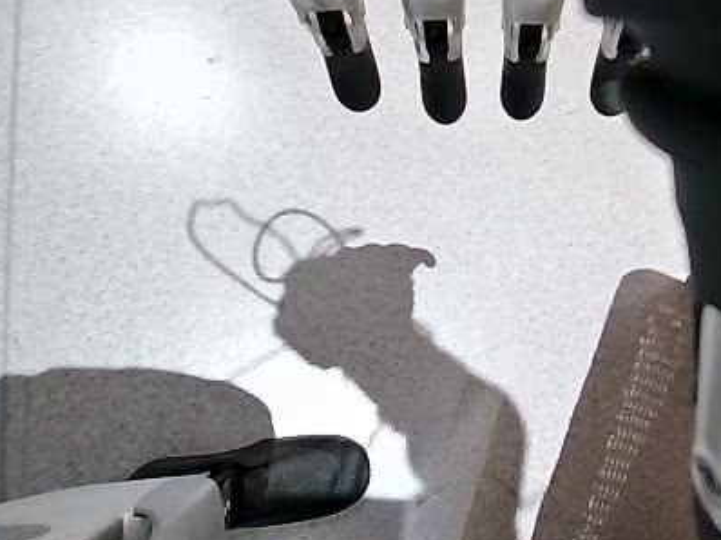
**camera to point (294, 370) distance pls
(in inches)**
21.0

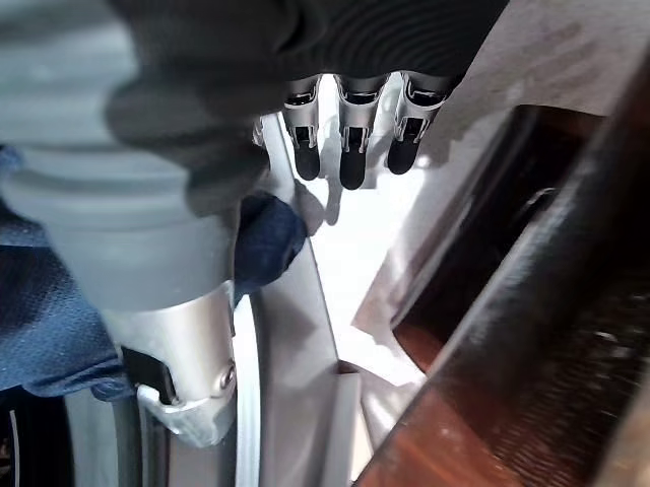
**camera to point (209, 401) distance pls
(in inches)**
3.5

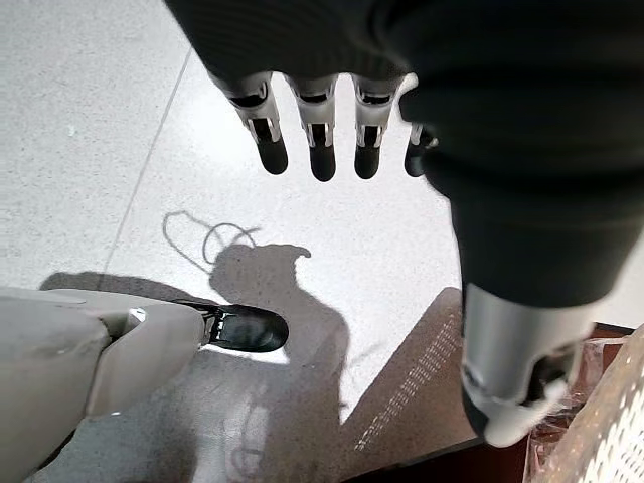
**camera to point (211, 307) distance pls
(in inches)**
18.9

